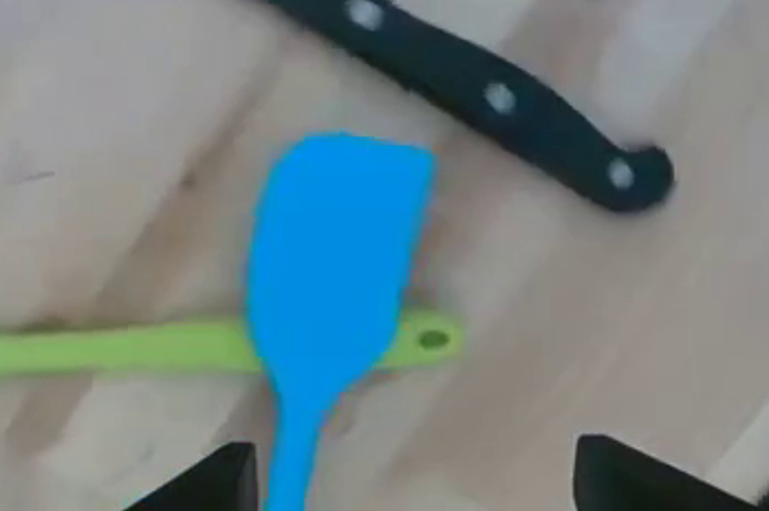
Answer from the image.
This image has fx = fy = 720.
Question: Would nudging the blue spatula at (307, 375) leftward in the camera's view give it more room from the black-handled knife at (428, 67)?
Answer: Yes

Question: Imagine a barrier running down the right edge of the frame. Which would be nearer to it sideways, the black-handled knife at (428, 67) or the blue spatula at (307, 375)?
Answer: The black-handled knife

